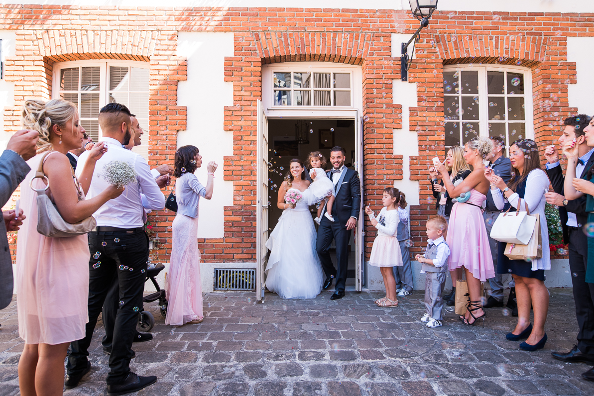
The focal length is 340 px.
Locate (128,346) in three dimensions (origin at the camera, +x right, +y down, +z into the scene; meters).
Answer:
(-1.35, 1.19, 2.74)

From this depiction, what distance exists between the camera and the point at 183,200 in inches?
161

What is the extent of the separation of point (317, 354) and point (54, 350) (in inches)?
80.5

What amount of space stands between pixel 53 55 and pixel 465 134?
285 inches

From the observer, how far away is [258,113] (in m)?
4.93

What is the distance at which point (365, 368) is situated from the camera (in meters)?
2.90

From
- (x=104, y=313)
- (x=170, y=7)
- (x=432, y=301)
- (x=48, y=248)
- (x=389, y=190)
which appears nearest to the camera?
(x=48, y=248)

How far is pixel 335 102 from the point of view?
243 inches

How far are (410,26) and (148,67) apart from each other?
4653mm

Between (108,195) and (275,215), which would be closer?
(108,195)

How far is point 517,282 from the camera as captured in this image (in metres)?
3.54

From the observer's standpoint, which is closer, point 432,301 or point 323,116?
point 432,301

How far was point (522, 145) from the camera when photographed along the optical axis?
347cm

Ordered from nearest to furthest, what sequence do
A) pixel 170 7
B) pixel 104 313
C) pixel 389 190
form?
pixel 104 313, pixel 389 190, pixel 170 7

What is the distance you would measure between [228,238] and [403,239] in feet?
9.44

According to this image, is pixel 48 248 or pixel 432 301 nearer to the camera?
pixel 48 248

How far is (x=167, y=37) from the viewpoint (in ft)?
18.8

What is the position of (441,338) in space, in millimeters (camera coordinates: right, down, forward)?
(1503, 1464, 3560)

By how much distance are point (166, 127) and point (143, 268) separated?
3.45 meters

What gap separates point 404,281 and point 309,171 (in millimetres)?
2369

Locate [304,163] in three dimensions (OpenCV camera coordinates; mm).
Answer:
(255, -1104, 10938)

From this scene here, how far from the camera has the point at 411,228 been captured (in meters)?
5.80

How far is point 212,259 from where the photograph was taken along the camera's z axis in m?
5.69
